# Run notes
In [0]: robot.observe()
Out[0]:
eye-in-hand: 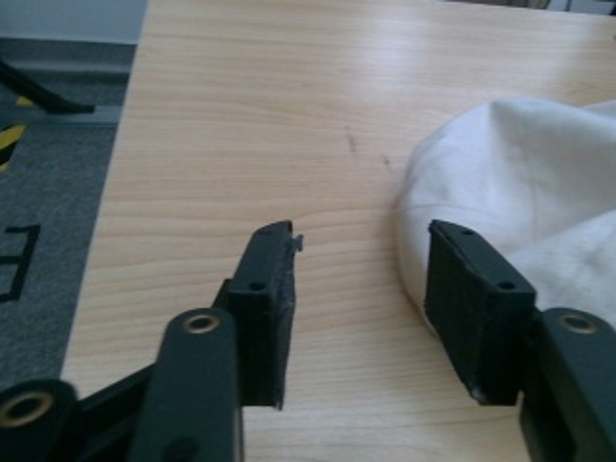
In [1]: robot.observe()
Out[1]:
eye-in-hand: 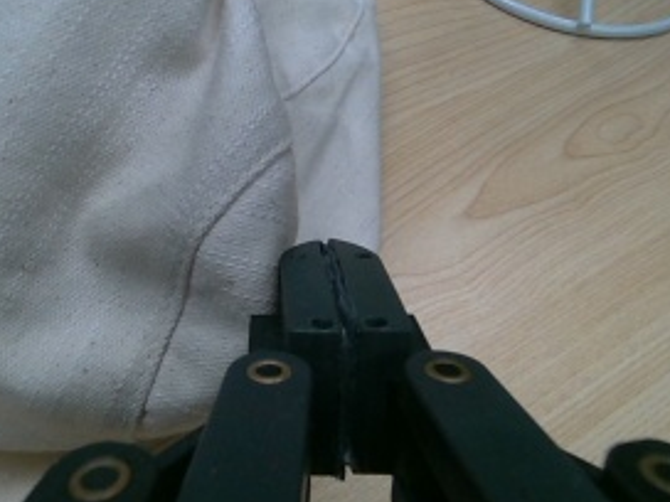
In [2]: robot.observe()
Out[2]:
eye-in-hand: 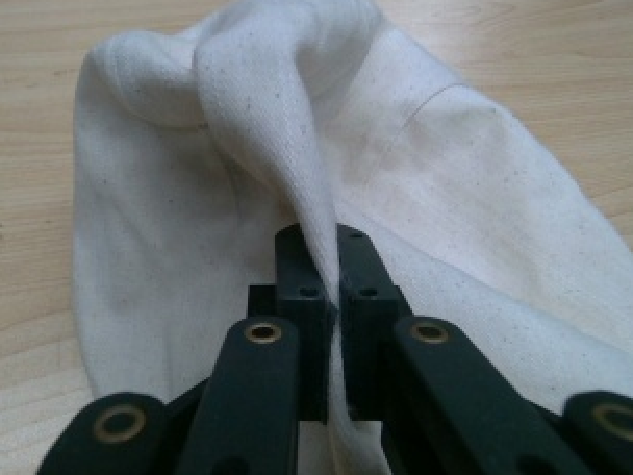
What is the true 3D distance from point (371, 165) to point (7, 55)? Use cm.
20.0
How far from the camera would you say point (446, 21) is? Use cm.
28.9
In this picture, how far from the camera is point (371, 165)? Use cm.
18.5
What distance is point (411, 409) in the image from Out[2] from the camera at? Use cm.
6.8
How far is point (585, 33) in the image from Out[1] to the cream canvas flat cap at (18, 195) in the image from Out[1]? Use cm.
26.5
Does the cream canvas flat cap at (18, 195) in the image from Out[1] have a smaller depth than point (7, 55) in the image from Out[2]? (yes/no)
Yes
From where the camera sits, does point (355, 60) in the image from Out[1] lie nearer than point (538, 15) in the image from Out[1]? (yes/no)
Yes
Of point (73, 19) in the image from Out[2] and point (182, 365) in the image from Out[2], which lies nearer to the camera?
point (182, 365) in the image from Out[2]
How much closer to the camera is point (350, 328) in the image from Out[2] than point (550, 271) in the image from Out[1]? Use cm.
11.2
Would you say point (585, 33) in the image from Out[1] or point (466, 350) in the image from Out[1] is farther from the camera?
point (585, 33) in the image from Out[1]
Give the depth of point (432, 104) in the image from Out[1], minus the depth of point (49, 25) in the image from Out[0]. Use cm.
-107.0
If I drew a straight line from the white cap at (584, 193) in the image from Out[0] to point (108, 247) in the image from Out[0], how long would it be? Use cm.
23.7
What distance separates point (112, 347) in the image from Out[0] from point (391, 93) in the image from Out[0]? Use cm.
26.9
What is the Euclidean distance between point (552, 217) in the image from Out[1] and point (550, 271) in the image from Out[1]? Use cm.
2.4
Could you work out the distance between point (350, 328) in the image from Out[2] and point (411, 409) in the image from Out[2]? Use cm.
1.7
